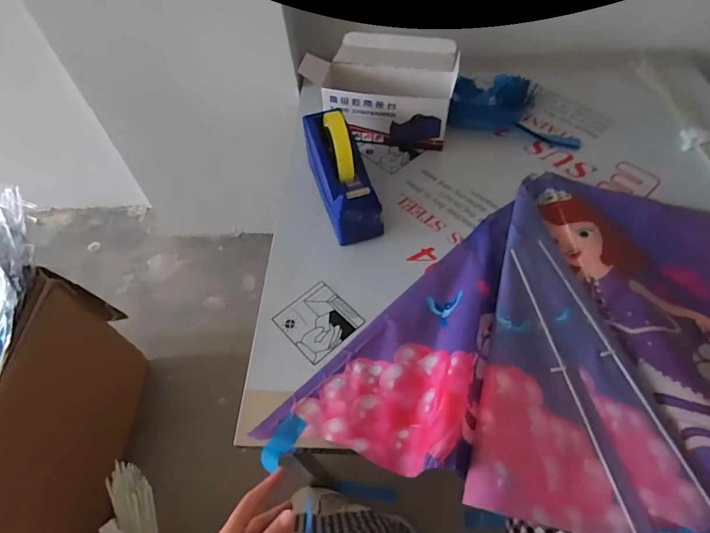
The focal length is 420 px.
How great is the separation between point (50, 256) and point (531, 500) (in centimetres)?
138.9

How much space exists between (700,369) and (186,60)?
1222 millimetres

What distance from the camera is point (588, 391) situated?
48.7 centimetres

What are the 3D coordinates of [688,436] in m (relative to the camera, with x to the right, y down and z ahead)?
(0.357, 0.182, 0.455)

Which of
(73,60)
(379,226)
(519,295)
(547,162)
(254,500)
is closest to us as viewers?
(254,500)

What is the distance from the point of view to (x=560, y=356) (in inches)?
19.99

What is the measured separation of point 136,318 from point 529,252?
954 millimetres

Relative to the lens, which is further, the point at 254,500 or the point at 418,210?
the point at 418,210

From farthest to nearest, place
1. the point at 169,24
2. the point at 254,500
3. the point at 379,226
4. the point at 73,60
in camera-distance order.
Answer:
the point at 169,24, the point at 73,60, the point at 379,226, the point at 254,500

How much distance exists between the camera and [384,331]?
55.7 cm

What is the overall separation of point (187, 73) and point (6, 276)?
2.276ft

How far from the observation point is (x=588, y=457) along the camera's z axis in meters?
0.44

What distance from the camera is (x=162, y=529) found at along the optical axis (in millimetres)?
730

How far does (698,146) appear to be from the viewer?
2.383ft

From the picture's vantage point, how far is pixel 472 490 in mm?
431

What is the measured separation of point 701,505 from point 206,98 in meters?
1.26

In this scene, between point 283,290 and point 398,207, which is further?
point 398,207

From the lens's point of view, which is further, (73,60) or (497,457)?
(73,60)

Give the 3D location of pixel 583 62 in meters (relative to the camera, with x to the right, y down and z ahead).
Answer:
(0.538, -0.480, 1.000)

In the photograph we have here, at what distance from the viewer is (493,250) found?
2.001 ft

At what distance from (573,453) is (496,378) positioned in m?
0.10

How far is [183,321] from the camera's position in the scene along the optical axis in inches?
43.41

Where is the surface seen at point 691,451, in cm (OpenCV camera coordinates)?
(35.6, 19.6, 45.0)
